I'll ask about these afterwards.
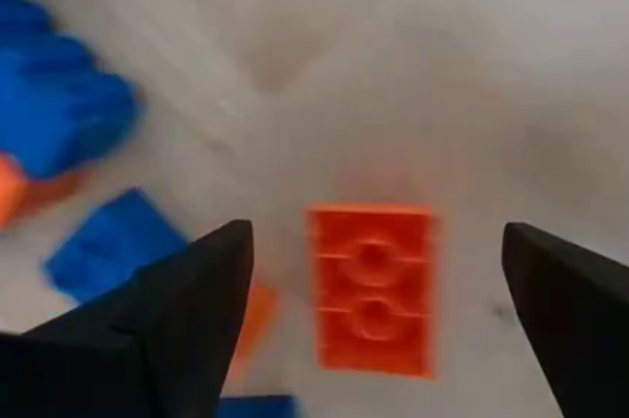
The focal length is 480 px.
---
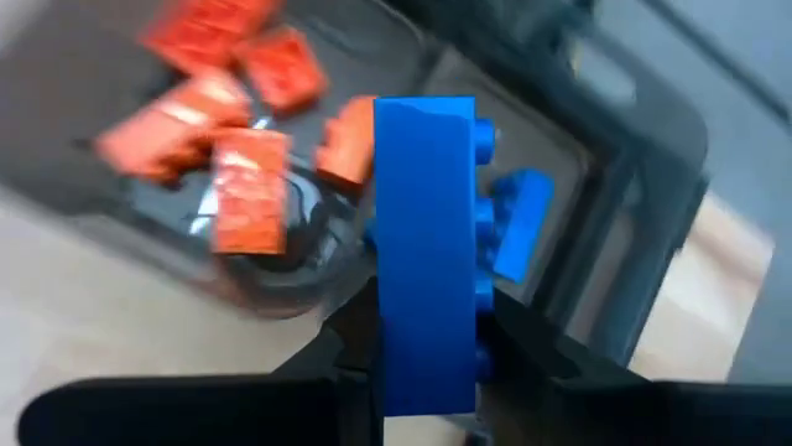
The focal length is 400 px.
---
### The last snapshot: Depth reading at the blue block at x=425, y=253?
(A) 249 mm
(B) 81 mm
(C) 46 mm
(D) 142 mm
(B)

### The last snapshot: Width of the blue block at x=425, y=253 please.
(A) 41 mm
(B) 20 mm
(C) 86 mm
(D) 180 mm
(B)

